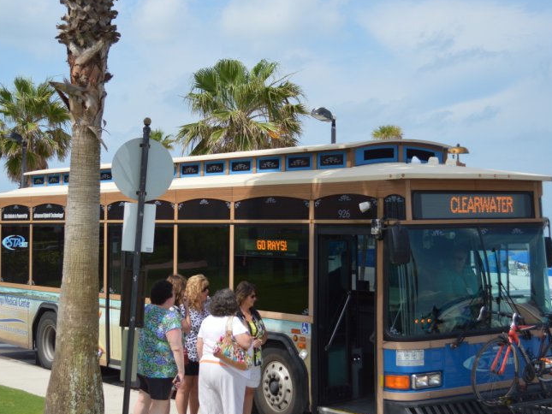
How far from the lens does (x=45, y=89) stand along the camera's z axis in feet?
106

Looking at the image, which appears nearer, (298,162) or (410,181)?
(410,181)

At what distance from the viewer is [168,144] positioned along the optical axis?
28.5 metres

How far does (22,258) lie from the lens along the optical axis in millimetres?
14702

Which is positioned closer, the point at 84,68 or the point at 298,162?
the point at 84,68

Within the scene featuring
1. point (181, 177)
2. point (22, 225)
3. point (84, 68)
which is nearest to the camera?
point (84, 68)

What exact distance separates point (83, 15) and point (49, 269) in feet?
22.1

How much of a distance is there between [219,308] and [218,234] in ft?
10.2

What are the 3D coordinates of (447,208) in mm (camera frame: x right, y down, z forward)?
(1818, 17, 9544)

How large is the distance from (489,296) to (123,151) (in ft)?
14.2

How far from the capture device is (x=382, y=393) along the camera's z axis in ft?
29.9

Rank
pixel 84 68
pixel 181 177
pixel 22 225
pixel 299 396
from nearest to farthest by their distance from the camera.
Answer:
pixel 84 68
pixel 299 396
pixel 181 177
pixel 22 225

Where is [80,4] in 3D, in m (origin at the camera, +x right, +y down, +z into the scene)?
(-1.87, -1.93, 8.27)

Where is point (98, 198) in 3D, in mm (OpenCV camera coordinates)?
(-1686, -88, 8235)

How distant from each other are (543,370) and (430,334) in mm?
1499

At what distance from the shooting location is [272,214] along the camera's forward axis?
1058 centimetres

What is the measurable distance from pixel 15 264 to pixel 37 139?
1796 centimetres

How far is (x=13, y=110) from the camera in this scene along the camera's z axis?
32093 mm

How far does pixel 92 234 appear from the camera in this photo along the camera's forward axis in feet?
26.7

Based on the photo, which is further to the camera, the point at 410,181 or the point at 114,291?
the point at 114,291

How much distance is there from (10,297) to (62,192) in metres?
2.35

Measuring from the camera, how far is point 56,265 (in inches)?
548

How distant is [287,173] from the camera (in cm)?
1081
